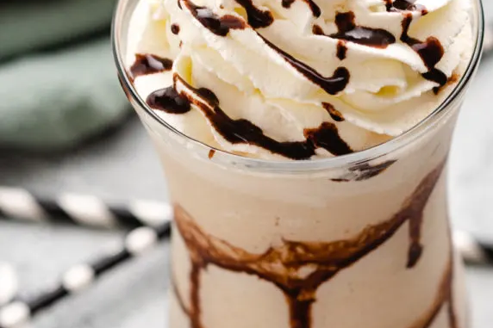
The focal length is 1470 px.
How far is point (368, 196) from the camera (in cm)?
29.7
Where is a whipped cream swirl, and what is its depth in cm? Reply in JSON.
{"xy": [296, 21], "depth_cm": 28.2}
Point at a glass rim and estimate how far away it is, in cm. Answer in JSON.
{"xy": [315, 162], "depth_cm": 27.8}
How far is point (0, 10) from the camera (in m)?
0.454
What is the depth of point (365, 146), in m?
0.287
